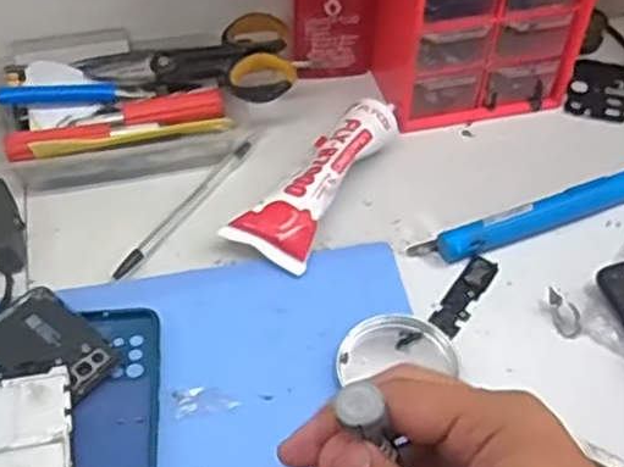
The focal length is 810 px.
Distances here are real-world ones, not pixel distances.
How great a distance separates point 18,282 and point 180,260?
95mm

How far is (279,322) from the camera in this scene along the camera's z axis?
0.45m

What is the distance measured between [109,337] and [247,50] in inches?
8.70

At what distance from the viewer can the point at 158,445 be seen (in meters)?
0.40

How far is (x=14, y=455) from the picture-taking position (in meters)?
0.38

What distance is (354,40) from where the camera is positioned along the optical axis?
1.929ft

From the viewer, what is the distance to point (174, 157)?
1.780 feet

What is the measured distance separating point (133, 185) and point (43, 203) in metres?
0.06

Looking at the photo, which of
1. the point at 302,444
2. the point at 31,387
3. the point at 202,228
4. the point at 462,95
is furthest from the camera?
the point at 462,95

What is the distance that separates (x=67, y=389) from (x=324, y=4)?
0.31 meters

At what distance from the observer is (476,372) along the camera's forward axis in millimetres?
446

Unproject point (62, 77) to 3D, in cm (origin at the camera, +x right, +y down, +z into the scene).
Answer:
(-16.9, -10.6, 54.9)

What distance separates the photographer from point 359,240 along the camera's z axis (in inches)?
20.08

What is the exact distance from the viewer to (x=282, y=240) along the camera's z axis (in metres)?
0.47

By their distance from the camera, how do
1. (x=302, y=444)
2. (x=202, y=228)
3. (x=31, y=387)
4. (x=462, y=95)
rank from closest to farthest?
(x=302, y=444), (x=31, y=387), (x=202, y=228), (x=462, y=95)

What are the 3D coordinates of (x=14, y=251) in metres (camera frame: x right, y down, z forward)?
(-0.175, 0.011, 0.471)

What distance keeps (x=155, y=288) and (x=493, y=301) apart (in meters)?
0.20

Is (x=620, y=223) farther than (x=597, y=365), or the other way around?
(x=620, y=223)

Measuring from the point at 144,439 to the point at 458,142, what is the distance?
303 millimetres

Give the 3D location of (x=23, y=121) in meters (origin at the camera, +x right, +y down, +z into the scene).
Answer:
(-0.194, -0.075, 0.543)

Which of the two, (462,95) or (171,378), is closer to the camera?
(171,378)

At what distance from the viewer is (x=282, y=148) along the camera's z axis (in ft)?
1.78

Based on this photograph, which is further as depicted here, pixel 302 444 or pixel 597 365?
pixel 597 365
